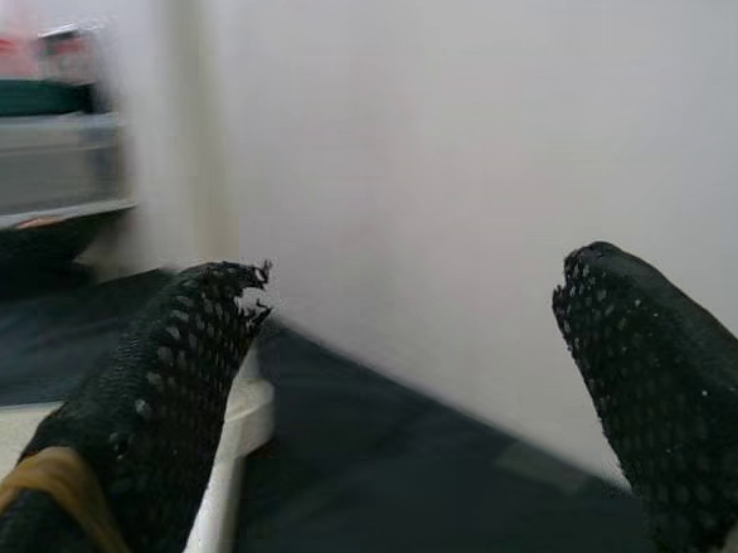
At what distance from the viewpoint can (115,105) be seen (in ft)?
2.586

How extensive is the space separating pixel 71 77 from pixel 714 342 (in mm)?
1026

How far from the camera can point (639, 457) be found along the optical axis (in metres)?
0.073

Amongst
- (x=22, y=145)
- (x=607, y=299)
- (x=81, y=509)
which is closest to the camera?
(x=81, y=509)

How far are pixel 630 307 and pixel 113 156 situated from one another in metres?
0.923

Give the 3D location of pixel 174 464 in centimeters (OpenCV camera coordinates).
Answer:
(-2.5, 2.4, 6.6)

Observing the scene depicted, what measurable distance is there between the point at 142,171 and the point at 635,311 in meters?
0.827

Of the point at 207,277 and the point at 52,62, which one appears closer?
the point at 207,277

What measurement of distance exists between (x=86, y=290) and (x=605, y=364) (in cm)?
98.5

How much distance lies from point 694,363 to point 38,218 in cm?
97.3

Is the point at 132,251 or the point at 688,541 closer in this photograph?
the point at 688,541

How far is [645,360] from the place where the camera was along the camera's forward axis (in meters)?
0.073

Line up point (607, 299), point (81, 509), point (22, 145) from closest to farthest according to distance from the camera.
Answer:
point (81, 509) < point (607, 299) < point (22, 145)

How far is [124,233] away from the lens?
2.899 feet

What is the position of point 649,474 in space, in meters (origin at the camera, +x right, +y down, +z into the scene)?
(0.039, 0.028, 0.071)

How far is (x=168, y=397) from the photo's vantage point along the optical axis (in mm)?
67

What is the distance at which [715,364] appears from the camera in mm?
64

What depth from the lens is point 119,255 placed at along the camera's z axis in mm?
922

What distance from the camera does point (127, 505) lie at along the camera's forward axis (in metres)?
0.061

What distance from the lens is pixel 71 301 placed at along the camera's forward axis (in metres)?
0.854

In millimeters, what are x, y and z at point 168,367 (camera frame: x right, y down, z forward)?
(-27, 12, 68)

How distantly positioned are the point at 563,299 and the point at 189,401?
0.224ft

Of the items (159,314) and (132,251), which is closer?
(159,314)
